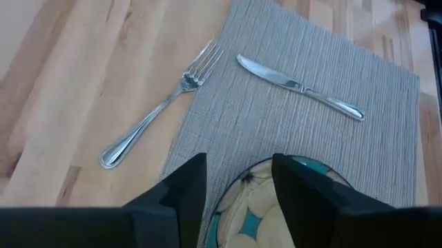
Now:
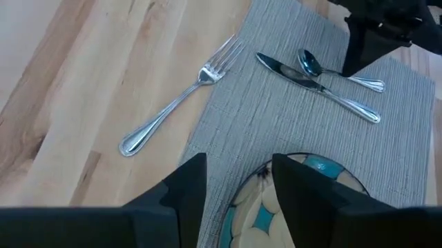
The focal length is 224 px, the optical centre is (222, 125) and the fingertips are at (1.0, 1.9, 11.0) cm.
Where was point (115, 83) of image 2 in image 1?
[93, 94]
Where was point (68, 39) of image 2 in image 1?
[44, 52]
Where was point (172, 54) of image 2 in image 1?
[151, 62]
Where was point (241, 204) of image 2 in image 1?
[226, 211]
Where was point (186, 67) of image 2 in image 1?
[166, 75]
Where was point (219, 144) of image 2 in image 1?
[203, 151]
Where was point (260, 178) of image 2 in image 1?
[244, 183]
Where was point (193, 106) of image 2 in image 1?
[174, 114]
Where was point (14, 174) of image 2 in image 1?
out of view
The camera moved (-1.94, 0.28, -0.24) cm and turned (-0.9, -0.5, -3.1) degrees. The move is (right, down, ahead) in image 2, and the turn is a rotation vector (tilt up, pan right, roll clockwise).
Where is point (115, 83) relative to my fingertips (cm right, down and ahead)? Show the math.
Match in image 1: (93, 94)
Lens distortion: small
With the camera's turn undone = (93, 94) rotated by (0.9, 0.5, 3.1) degrees = (97, 84)
Shift in x = 97 - 115 = -18 px
Pixels from centre = 97 - 222 = -125 px
Depth = (focal length * move right - pixels from centre * move ahead) / shift = (224 * (-1.94) - (-125) * (-0.24)) / (-18) = (-434.56 - 30) / (-18) = -464.56 / (-18) = 25.8 cm
Right of the camera ~ -12.4 cm
Down from the camera ~ -5.0 cm
Offset = (right, down, depth) - fingertips = (-12.4, -5.0, 25.8) - (1.0, 1.9, 11.0) = (-13.4, -6.9, 14.8) cm
Would the fingertips close on that exact spot? no
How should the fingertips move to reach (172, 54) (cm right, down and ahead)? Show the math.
Match in image 1: (151, 62)
Lens distortion: small
With the camera's turn undone = (151, 62) rotated by (0.9, 0.5, 3.1) degrees = (156, 55)
Shift in x = 156 - 172 = -16 px
Pixels from centre = 156 - 222 = -66 px
Depth = (focal length * move right - pixels from centre * move ahead) / shift = (224 * (-1.94) - (-66) * (-0.24)) / (-16) = (-434.56 - 15.84) / (-16) = -450.4 / (-16) = 28.1 cm
Right of the camera ~ -6.4 cm
Down from the camera ~ -9.1 cm
Offset = (right, down, depth) - fingertips = (-6.4, -9.1, 28.1) - (1.0, 1.9, 11.0) = (-7.4, -11.0, 17.1) cm
Would the fingertips close on that exact spot? no
